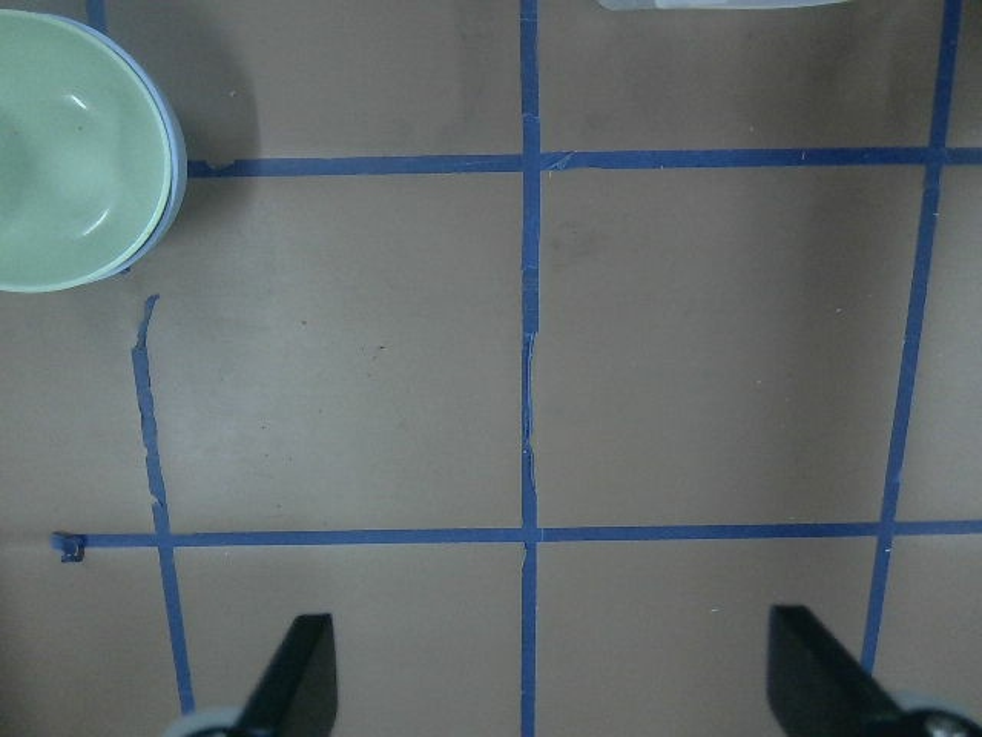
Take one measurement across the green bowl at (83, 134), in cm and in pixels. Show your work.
True size ≈ 12.5 cm
Opposite edges: (85, 33), (85, 281)
Apparent size = 281 - 33 = 248 px
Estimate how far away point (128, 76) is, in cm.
36.5
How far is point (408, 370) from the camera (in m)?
0.453
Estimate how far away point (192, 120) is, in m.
0.419
